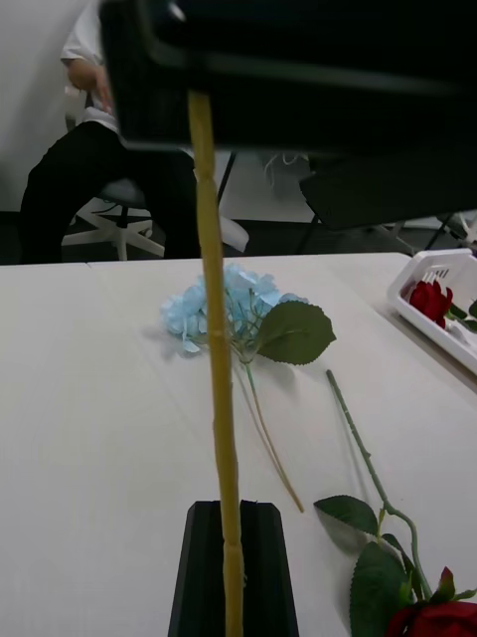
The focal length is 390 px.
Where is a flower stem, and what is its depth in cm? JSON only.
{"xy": [367, 456], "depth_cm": 41.9}
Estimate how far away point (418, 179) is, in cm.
9.2
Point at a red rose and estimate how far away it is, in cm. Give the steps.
Location: (431, 302)
Endpoints: (415, 289), (448, 309)
Span in the image = √((448 - 415)² + (309 - 289)²) = 39 px
Physical span ≈ 6.5 cm
Distance = focal length · physical span / span in the image = 390 · 6.5 / 39 = 65.0 cm
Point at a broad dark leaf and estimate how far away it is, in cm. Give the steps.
Location: (353, 512)
Endpoints: (326, 498), (377, 524)
Span in the image = √((377 - 326)² + (524 - 498)²) = 57 px
Physical span ≈ 4.7 cm
Distance = focal length · physical span / span in the image = 390 · 4.7 / 57 = 32.2 cm
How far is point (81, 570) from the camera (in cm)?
25.3
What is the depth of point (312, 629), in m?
0.27
